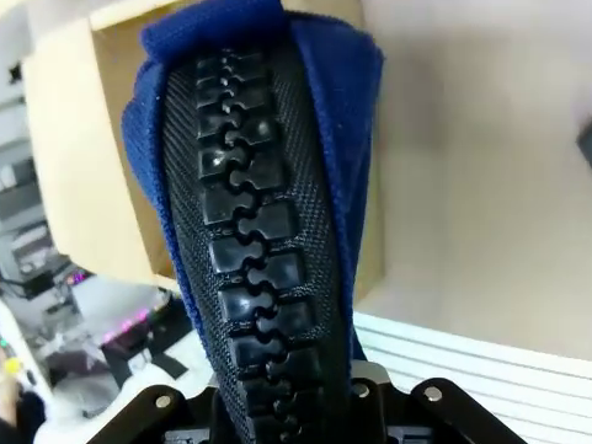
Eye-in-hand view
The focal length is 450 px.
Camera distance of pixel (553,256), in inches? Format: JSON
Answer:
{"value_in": 10.3}
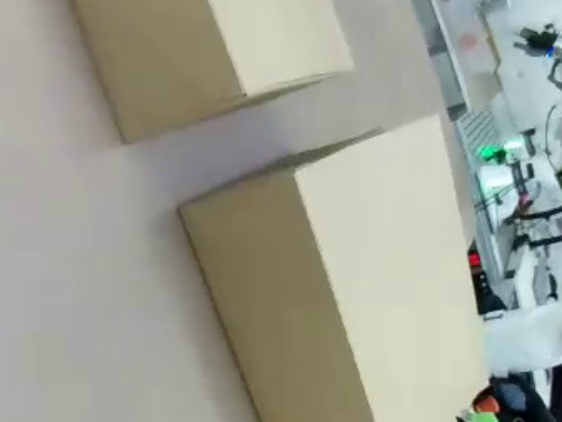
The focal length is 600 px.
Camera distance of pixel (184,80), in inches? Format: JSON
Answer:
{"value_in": 12.1}
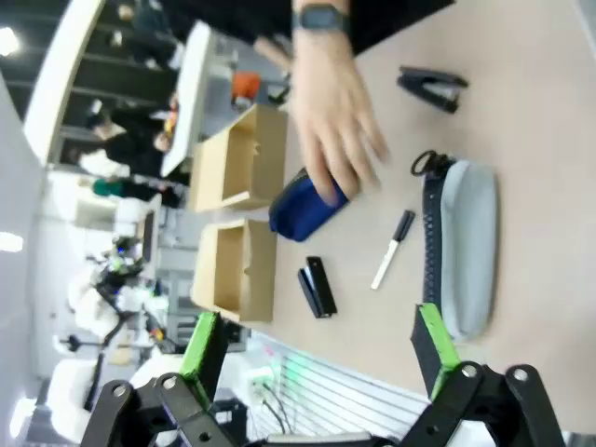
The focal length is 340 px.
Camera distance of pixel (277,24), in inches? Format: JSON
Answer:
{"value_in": 25.9}
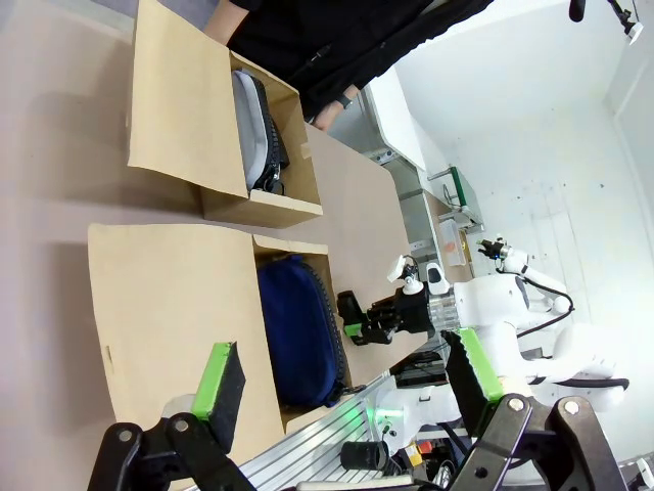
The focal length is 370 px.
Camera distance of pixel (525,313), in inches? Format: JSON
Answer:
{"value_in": 24.4}
